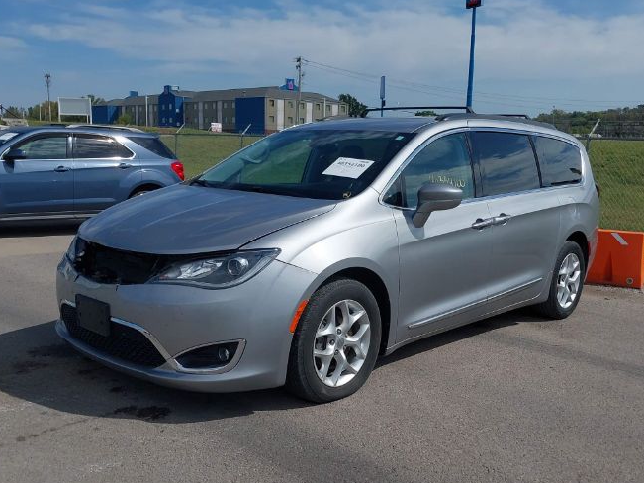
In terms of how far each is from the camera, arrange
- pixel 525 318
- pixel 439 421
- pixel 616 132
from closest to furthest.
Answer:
pixel 439 421, pixel 525 318, pixel 616 132

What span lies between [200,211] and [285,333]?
1.04 meters

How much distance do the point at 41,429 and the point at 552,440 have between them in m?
2.77

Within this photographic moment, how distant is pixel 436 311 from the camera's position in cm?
516

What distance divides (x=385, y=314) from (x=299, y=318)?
2.66ft

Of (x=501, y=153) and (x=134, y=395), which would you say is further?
(x=501, y=153)

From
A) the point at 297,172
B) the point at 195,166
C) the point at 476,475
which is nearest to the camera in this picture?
the point at 476,475

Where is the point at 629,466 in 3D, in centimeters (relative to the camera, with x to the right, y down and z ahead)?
(159, 116, 377)

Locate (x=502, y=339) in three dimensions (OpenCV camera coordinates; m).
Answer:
(1.48, 0.81, 6.04)

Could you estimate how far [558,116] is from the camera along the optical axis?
18.0 metres

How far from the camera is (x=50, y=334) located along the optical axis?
5778mm

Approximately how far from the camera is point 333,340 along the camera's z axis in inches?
174

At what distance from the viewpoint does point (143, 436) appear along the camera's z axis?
3.94 metres

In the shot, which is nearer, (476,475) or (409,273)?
(476,475)

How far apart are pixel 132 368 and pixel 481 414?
2.05m

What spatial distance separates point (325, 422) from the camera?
4.21m

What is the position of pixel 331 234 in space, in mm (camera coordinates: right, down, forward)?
(59, -43, 4398)

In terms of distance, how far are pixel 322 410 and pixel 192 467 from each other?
1.00 meters

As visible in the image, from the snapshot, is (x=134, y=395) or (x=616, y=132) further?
(x=616, y=132)

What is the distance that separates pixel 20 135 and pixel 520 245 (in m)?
7.88

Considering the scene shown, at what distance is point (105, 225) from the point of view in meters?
4.75

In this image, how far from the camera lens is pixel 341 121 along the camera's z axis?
19.9 feet

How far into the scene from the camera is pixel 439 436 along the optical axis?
13.3 ft
